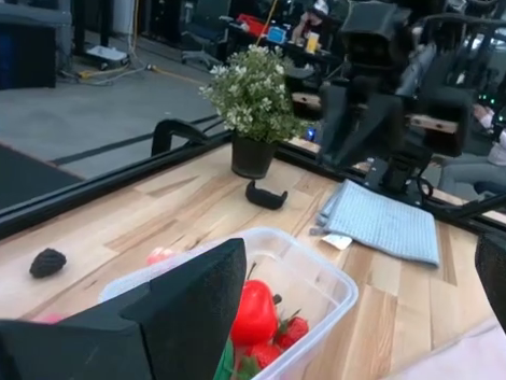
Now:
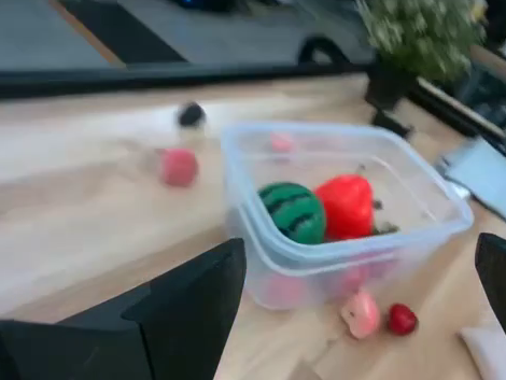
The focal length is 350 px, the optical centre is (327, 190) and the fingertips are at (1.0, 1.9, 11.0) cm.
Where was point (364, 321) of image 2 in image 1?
out of view
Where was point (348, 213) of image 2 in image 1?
[253, 323]
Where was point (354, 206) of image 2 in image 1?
[257, 312]
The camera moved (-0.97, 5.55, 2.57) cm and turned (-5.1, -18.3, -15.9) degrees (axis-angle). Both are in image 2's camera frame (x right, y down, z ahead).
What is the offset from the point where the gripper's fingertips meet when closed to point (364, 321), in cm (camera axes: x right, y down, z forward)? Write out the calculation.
Match in image 1: out of view, so can't triangulate
Depth ≈ 24.3 cm
Right of the camera = (x - centre x) × depth / focal length = (364 - 327) × 24.3 / 350 = 2.6 cm
Down from the camera = (y - centre y) × depth / focal length = (321 - 190) × 24.3 / 350 = 9.1 cm
From the fingertips = (right, down, depth) - fingertips = (2.6, 9.1, 24.3) - (1.0, 1.9, 11.0) = (1.6, 7.2, 13.3) cm
If I closed now, would that point be between the fingertips? no
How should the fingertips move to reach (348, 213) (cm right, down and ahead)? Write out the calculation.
Match in image 1: (253, 323)
Lens distortion: small
With the camera's turn undone = (253, 323) rotated by (5.1, 18.3, 15.9) degrees = (338, 277)
Shift in y = 277 - 213 = 64 px
Pixels from centre = 277 - 190 = 87 px
Depth = (focal length × move down - pixels from centre × move ahead) / shift = (350 × 5.55 - 87 × 2.57) / 64 = (1942.5 - 223.59) / 64 = 1718.91 / 64 = 26.9 cm
Right of the camera = (x - centre x) × depth / focal length = (348 - 327) × 26.9 / 350 = 1.6 cm
Down from the camera = (y - centre y) × depth / focal length = (213 - 190) × 26.9 / 350 = 1.8 cm
From the fingertips = (right, down, depth) - fingertips = (1.6, 1.8, 26.9) - (1.0, 1.9, 11.0) = (0.6, -0.1, 15.9) cm
If I closed now, would that point be between the fingertips? no
